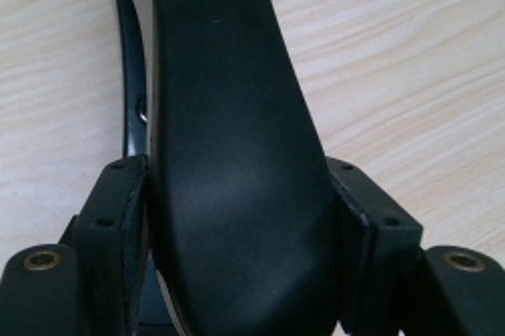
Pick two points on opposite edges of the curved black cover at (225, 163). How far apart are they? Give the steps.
True size ≈ 3.8 cm
Edges: (152, 170), (323, 156)
Size in the image = sqrt((323 - 152)^2 + (170 - 156)^2) = 172 px
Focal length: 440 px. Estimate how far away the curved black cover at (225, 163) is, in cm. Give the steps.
Distance = focal length * true size / size in the image = 440 * 3.8 / 172 = 9.7 cm
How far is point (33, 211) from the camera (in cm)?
16.9
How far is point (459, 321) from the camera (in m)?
0.060
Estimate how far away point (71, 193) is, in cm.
17.3
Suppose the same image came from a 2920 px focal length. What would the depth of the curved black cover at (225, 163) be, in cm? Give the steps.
Distance = focal length * true size / size in the image = 2920 * 3.8 / 172 = 64.5 cm
